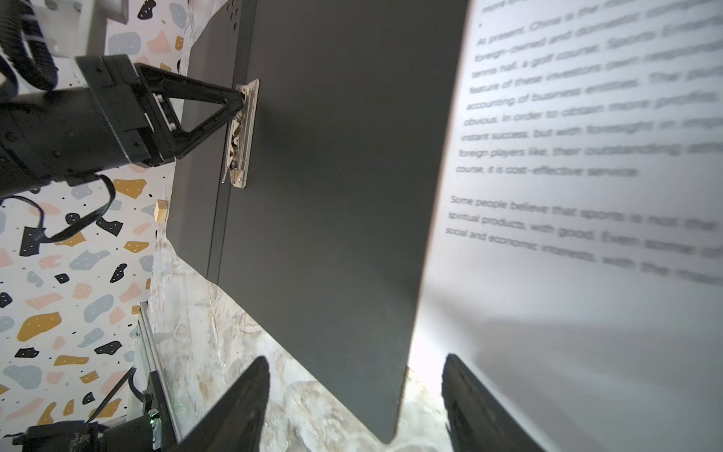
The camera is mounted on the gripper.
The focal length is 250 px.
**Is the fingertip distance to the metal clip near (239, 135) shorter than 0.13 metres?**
nope

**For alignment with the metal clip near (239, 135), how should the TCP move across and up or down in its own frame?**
0.115 metres to the left and 0.047 metres up

